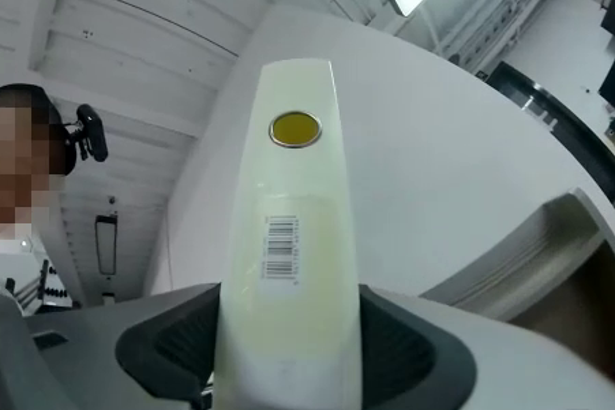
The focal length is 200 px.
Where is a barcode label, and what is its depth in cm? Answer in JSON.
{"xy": [282, 267], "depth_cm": 8.6}
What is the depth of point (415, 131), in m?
0.384
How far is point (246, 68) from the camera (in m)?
1.113
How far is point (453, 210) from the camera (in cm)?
30.9
